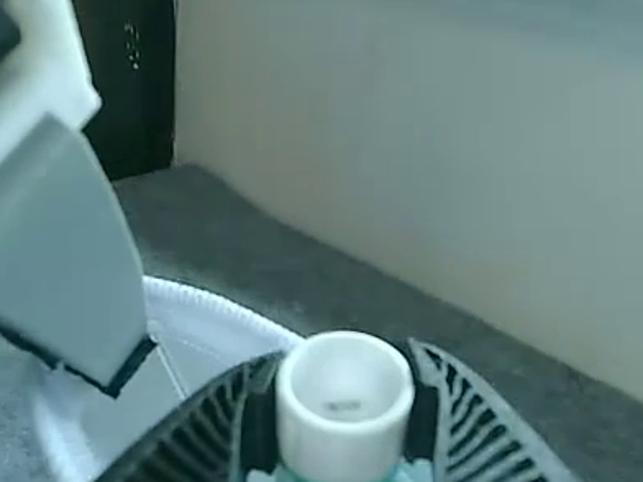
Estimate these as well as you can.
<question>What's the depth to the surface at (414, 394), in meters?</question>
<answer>The depth is 0.11 m.</answer>
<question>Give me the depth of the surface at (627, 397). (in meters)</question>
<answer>Maybe 0.47 m.</answer>
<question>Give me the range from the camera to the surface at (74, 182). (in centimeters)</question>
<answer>About 10 cm from the camera.</answer>
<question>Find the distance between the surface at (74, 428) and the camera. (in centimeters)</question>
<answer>That's 13 cm.</answer>
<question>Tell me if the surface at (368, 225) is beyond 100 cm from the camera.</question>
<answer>No.</answer>
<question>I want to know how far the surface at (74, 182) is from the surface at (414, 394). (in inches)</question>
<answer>I get 2 in.</answer>
